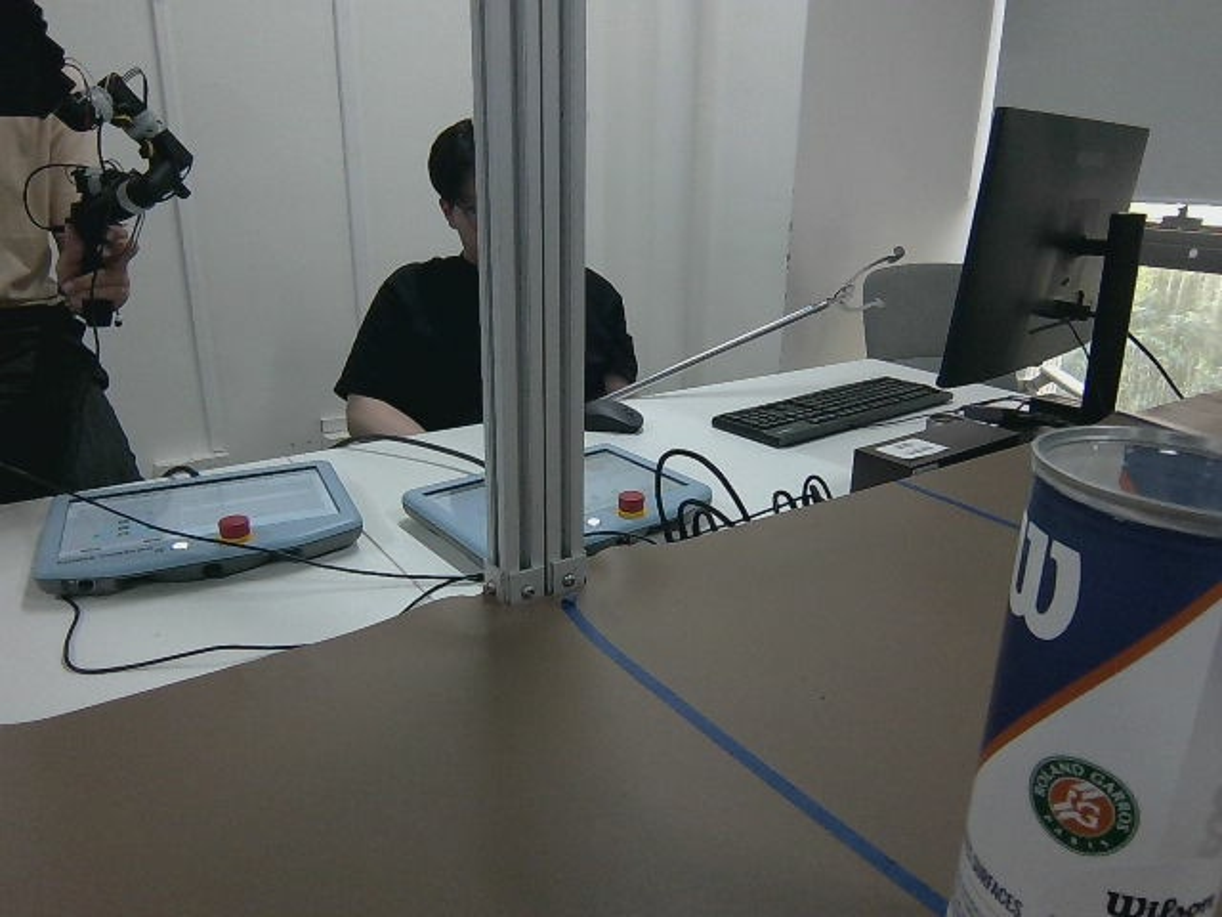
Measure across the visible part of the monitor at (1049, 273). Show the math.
Real size ≈ 31.0 cm
Edge pixels: (1031, 366), (1080, 119)
Apparent size = √((1080 − 1031)² + (366 − 119)²) = 252 px
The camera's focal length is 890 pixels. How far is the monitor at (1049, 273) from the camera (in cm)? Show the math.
Depth = focal length × real size ÷ apparent size = 890 × 31.0 ÷ 252 = 109.5 cm
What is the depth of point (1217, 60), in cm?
226.7
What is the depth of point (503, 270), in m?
0.53
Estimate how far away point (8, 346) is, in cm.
117.5
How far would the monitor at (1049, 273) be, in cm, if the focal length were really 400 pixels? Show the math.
Depth = focal length × real size ÷ apparent size = 400 × 31.0 ÷ 252 = 49.2 cm
